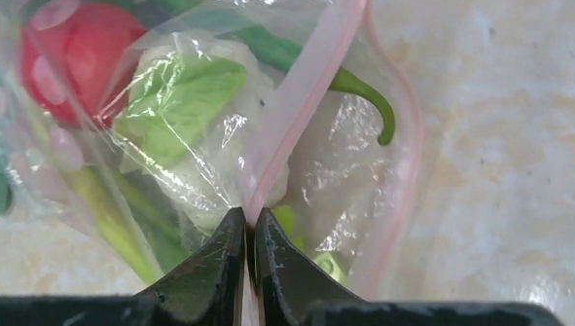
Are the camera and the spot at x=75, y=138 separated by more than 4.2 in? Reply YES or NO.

YES.

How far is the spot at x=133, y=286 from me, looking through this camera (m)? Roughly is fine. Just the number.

0.31

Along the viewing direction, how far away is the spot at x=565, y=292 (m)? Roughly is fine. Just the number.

0.23

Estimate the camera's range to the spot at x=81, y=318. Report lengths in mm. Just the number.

31

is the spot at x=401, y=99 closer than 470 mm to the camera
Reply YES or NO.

YES.

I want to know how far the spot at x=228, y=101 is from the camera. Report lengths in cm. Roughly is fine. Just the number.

18

